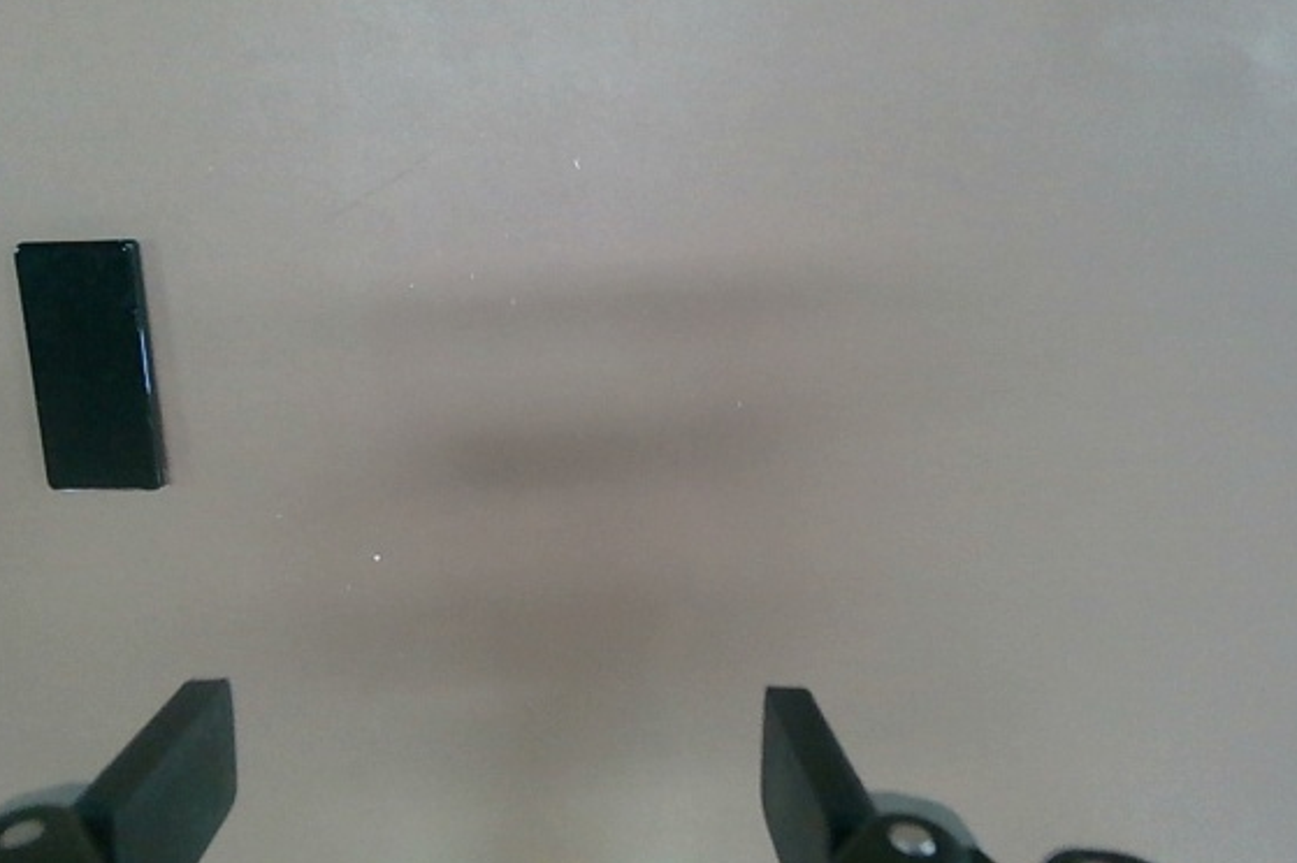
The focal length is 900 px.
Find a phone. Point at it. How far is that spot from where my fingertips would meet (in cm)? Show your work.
Where the fingertips would meet: pixel (508, 706), depth ≈ 16.4 cm
Phone: pixel (91, 363), depth ≈ 55.1 cm
Forward = object depth − fingertip depth = 55.1 − 16.4 = 38.7 cm
Right of the fingertips ≈ -28.3 cm
Down from the fingertips ≈ -7.0 cm
Straight-line distance = √(forward² + right² + down²) = √(38.7² + (-28.3)² + (-7.0)²) = 48.5 cm
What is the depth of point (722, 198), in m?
0.539
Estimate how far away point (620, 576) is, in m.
0.595
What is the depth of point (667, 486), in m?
0.581
